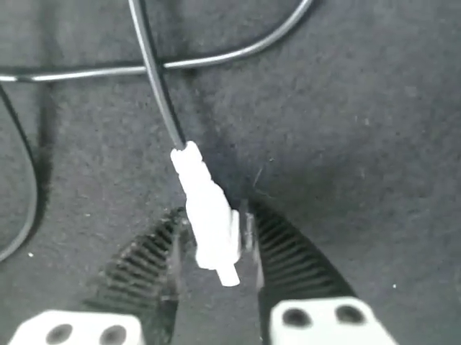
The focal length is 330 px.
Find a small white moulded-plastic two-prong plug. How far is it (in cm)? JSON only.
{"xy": [207, 219], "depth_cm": 11.0}
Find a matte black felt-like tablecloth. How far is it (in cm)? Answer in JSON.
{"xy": [361, 108], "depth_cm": 10.1}
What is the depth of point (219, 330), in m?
0.16
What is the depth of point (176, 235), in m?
0.11
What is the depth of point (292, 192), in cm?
11.7
